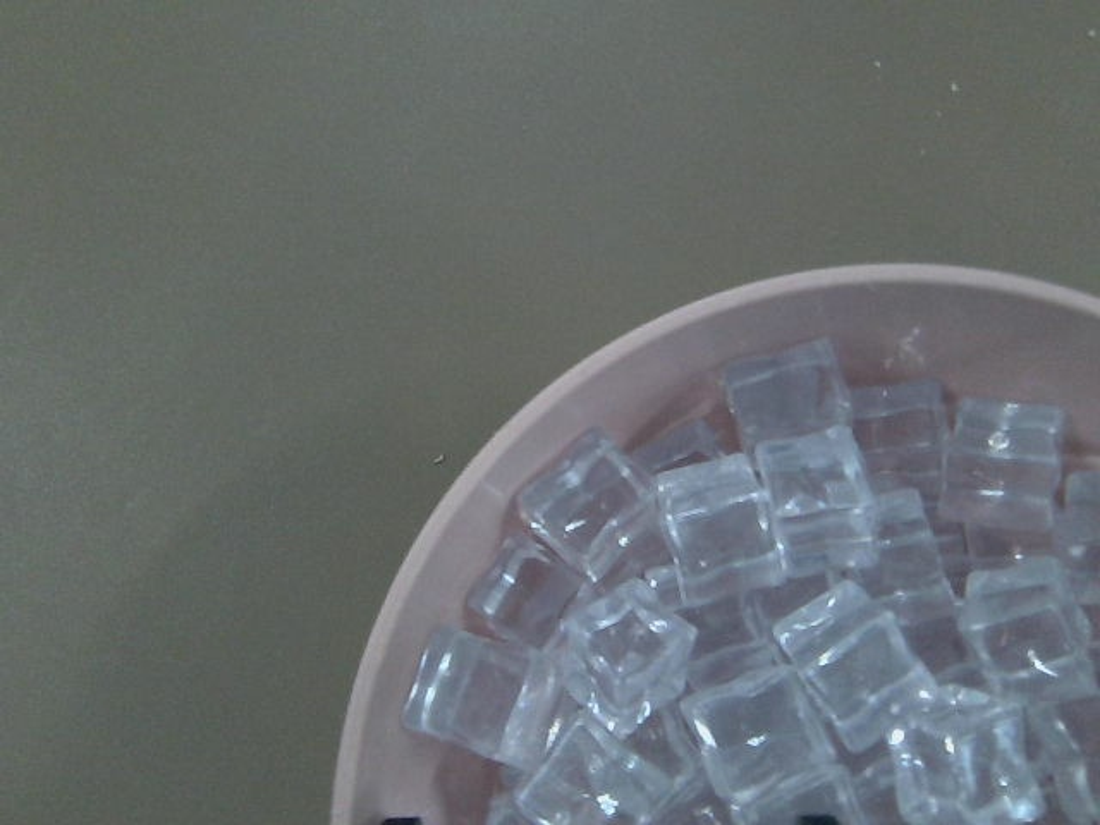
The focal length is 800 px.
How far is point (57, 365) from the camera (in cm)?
25.8
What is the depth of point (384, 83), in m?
0.269
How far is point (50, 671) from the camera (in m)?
0.242
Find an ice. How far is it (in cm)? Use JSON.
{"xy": [815, 473], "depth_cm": 16.9}
